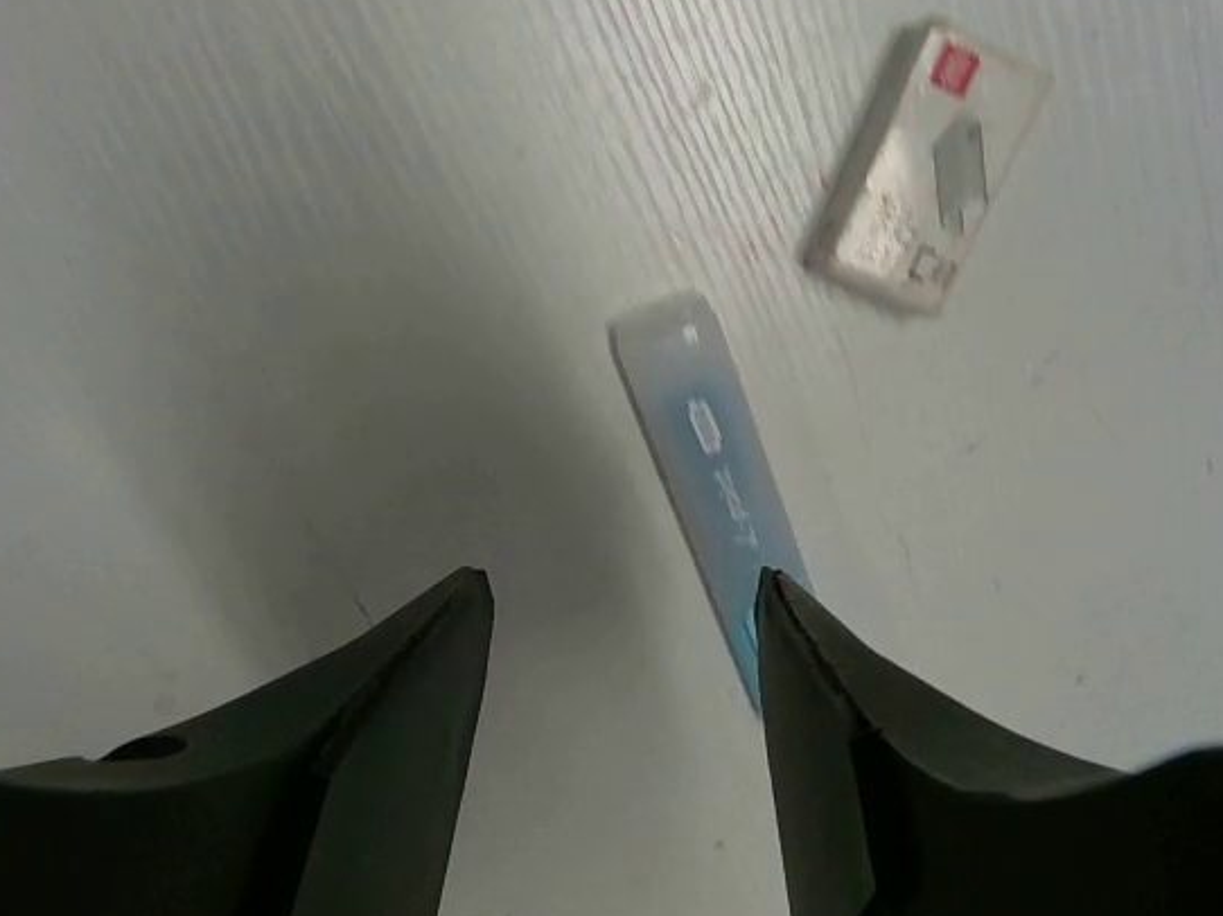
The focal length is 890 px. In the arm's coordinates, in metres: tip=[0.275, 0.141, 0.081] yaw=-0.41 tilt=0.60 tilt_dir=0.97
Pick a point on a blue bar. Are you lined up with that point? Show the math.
Blue bar: pixel (718, 490)
Spot straight below the gripper: (596, 474)
Offset right in the picture ≈ 0.029 m
Offset up in the picture ≈ -0.003 m
Picture right, in the arm's axes = (cos(yaw), sin(yaw)) = (cos(-0.41), sin(-0.41)) = (0.917, -0.399)
Picture up, in the arm's axes = (-sin(yaw), cos(yaw)) = (0.399, 0.917)
Move = offset right × picture right + offset up × picture up = 0.029 × (0.917, -0.399) + (-0.003) × (0.399, 0.917) = (0.025, -0.014) m
Target = tip + move = (0.275, 0.141) + (0.025, -0.014) = (0.300, 0.127) m
Distance to move = √(0.025² + (-0.014)²) = 0.029 m
Lined up (within 0.02 m)? 0.029 ≥ 0.02, so no
